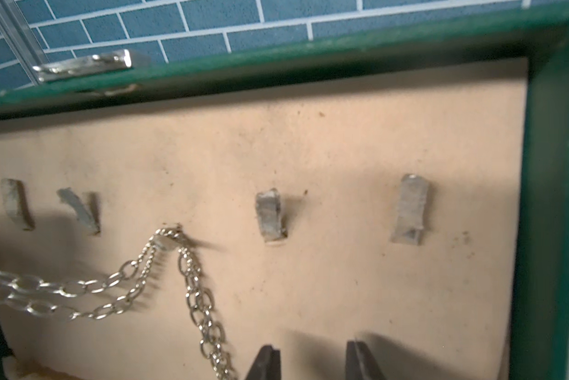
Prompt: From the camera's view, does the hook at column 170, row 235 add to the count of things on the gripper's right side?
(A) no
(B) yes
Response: (A)

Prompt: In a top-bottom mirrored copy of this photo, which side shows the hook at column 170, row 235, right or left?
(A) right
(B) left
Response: (B)

